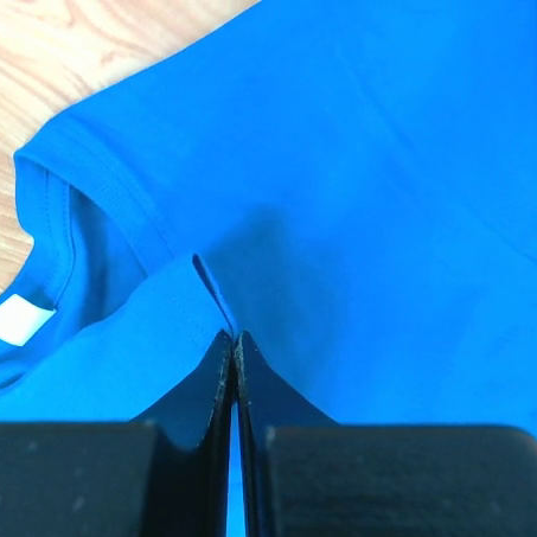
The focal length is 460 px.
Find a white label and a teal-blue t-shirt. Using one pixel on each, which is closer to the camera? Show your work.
White label: pixel (18, 319), depth ~ 21.7 cm
Teal-blue t-shirt: pixel (389, 177), depth ~ 19.5 cm
Comparison: 19.5 < 21.7
Answer: teal-blue t-shirt
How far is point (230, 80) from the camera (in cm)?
18.9
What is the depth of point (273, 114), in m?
0.19
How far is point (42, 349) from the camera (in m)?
0.22
